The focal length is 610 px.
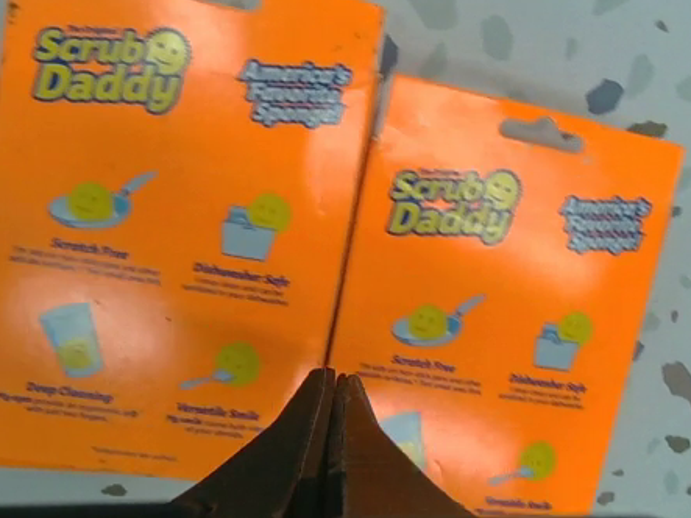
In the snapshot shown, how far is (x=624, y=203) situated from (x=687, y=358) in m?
0.100

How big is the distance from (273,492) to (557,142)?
0.149 m

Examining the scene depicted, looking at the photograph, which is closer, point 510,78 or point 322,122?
point 322,122

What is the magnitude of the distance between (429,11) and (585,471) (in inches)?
6.73

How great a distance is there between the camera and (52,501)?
22.8cm

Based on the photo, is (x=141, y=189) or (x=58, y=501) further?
(x=58, y=501)

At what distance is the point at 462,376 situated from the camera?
193 millimetres

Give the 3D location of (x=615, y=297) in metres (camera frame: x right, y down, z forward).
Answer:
(0.089, 0.013, 0.196)

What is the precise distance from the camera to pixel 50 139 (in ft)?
0.564

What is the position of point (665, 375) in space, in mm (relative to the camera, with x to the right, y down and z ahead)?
(136, 49, 251)

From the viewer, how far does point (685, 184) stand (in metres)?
0.240

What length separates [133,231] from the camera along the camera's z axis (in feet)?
0.580

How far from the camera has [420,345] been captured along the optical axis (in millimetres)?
190

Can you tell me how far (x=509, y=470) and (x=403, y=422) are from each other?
41 mm

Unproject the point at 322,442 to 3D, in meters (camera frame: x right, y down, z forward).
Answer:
(-0.004, 0.030, 0.098)

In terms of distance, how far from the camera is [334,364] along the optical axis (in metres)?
0.188

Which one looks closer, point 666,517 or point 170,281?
point 170,281

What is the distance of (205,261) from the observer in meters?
0.180

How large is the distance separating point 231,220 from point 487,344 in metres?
0.088

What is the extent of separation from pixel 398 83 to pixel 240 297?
0.258ft

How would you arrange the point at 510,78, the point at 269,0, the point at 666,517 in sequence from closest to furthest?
the point at 269,0
the point at 510,78
the point at 666,517

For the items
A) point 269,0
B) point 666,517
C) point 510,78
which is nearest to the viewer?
point 269,0

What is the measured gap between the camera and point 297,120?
17.8cm
